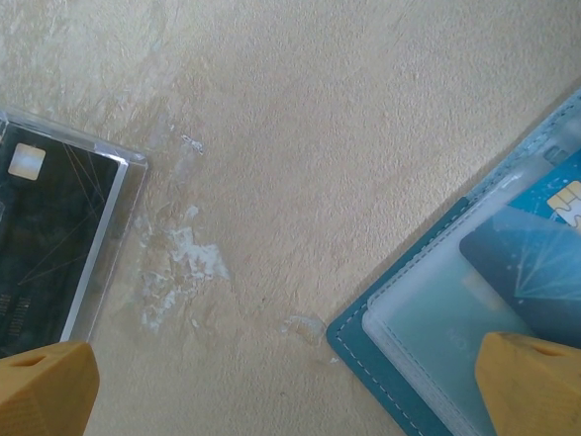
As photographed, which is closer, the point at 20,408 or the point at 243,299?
the point at 20,408

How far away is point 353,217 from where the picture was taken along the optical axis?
4.75 inches

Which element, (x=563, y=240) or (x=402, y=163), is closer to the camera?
(x=563, y=240)

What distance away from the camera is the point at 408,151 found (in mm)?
117

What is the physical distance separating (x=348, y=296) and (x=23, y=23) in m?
0.20

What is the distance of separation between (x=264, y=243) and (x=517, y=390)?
0.260 feet

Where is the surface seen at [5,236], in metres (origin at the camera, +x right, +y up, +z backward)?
(-0.096, -0.006, -0.126)

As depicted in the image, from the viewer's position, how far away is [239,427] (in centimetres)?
12.7

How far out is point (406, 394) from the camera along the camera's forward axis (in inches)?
4.21

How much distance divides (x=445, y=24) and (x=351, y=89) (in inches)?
1.31

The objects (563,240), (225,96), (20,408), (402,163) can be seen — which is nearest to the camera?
(20,408)

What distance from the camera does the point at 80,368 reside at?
0.09 metres

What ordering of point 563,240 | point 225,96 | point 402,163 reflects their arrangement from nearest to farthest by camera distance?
point 563,240 → point 402,163 → point 225,96

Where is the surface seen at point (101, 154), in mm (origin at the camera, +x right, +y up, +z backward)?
(-69, 23, -139)

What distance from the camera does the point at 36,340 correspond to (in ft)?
0.46

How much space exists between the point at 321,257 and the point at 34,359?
3.12 inches

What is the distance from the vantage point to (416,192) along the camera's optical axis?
115 mm

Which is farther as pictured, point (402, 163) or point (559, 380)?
point (402, 163)

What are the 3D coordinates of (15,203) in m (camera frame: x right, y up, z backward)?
(-0.093, 0.005, -0.127)

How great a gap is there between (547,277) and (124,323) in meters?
0.14

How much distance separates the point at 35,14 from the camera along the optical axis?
18.3 centimetres

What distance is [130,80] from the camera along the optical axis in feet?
0.52

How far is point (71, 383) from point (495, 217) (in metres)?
0.11
